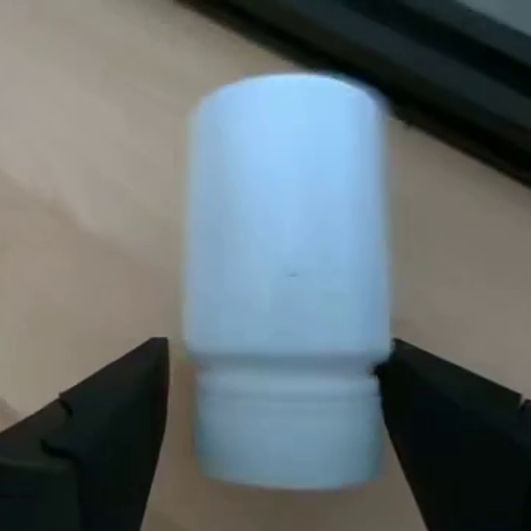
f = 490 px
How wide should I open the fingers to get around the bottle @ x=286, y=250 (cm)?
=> approximately 4 centimetres
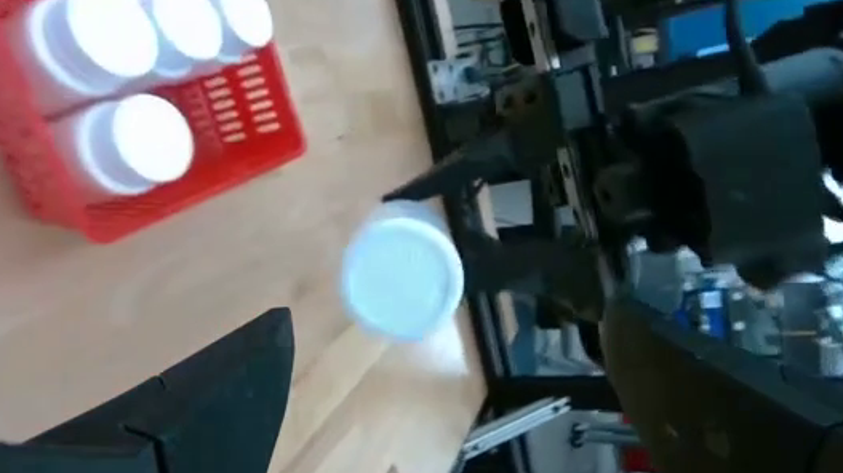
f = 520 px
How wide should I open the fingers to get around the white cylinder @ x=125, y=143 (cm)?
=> approximately 5 centimetres
